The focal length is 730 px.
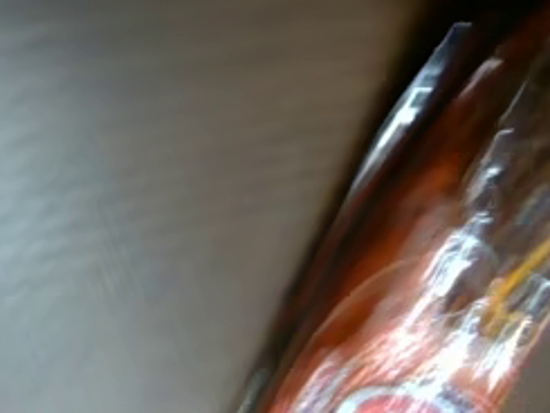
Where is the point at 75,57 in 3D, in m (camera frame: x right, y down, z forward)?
(-0.021, -0.016, 0.078)

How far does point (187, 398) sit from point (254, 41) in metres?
0.068

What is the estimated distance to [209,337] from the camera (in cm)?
11.9

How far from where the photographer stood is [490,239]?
10.8 cm

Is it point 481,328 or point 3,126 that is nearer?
point 3,126

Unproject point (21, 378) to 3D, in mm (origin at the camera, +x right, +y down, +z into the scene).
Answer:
(-38, 26, 105)

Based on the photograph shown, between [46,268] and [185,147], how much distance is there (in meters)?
0.025

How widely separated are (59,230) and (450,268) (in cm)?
5.7

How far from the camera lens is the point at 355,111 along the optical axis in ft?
0.336

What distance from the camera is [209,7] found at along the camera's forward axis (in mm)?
82

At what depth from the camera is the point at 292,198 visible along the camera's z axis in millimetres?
107

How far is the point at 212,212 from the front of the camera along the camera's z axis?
10.2 cm

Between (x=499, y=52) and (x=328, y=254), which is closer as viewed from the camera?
(x=499, y=52)

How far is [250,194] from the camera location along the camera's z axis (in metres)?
0.103

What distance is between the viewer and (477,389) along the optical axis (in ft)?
0.416

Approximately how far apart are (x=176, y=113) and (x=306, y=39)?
0.018 m

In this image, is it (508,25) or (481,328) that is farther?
(481,328)

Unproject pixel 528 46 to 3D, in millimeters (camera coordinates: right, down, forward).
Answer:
(32, -20, 96)

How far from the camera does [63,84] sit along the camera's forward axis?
0.080m

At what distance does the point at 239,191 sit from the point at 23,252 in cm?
3.0
